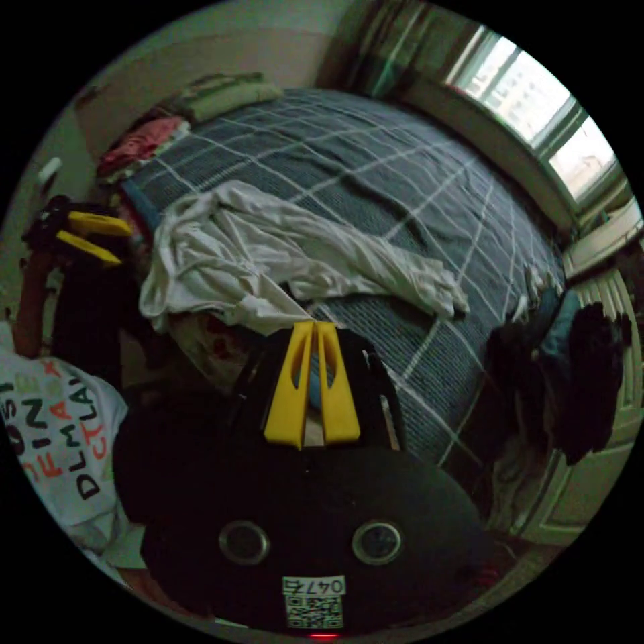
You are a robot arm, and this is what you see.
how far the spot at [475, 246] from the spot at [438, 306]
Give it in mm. Best guess: 320 millimeters.
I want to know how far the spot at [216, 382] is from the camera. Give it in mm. 243 millimeters.
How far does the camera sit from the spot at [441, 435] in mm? Roughly 263 millimeters.
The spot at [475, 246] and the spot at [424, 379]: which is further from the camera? Probably the spot at [475, 246].
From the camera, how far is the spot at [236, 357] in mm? Close to 241 millimeters.
